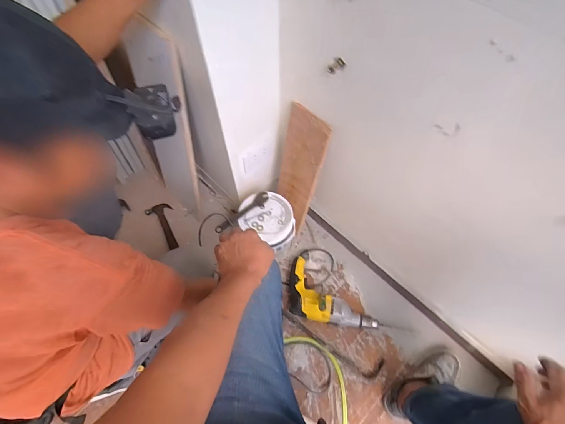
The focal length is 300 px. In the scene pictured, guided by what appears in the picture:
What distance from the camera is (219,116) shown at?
71.1 centimetres

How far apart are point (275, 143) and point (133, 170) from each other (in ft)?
2.07

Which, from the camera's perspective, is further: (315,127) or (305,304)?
(305,304)

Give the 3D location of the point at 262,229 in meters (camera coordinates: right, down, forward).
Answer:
(-0.060, 0.054, 0.895)

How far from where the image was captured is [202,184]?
1190 millimetres

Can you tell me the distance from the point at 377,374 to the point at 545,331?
45.4 centimetres

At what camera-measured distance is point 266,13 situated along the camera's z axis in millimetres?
635

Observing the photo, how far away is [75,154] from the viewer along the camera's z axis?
0.37 m

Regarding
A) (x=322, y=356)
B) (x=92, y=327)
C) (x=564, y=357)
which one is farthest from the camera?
(x=322, y=356)

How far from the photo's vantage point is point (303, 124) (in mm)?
793

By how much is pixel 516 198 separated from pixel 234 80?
26.52 inches

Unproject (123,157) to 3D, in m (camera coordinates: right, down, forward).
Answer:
(-0.614, -0.212, 1.143)

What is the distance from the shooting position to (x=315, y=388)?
876 mm

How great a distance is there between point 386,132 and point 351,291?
0.54 m

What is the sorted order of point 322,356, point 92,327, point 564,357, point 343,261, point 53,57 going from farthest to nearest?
point 343,261 > point 322,356 > point 564,357 > point 92,327 > point 53,57

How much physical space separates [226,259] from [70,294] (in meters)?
0.23

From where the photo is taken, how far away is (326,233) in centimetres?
108.7

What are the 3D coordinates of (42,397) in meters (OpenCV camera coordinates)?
(-0.446, 0.345, 0.550)

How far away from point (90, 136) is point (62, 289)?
20.9cm

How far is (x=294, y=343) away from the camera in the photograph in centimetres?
93.5

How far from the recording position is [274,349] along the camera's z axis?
511mm

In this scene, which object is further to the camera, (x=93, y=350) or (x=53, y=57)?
(x=93, y=350)

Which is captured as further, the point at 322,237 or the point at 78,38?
the point at 322,237
